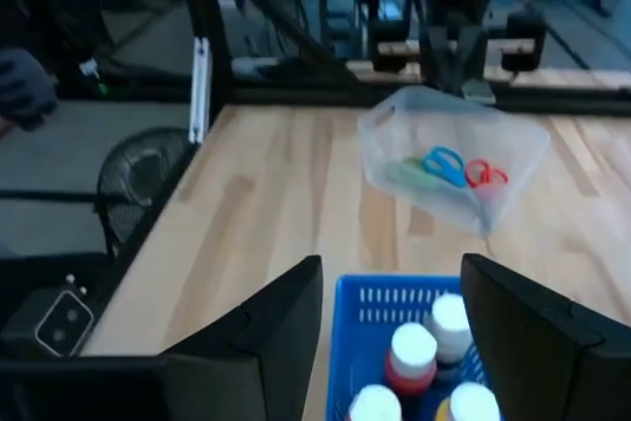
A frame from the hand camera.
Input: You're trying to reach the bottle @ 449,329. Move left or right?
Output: right
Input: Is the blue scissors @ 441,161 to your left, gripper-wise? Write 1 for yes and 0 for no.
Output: 0
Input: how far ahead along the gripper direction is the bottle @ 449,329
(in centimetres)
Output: 10.1
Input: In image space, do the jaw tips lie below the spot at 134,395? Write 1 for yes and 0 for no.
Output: 0
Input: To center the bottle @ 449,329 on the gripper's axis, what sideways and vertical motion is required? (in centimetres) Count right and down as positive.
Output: (4.2, 9.7)
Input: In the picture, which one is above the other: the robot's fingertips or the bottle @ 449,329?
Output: the robot's fingertips
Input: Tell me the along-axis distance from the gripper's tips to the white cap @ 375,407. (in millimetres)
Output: 56
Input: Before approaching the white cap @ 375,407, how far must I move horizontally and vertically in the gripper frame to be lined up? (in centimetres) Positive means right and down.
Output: (-0.5, 11.1)
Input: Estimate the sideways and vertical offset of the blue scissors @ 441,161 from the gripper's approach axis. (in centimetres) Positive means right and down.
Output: (9.1, 6.5)
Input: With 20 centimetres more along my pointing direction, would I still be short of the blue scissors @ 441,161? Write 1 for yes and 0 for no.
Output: 1
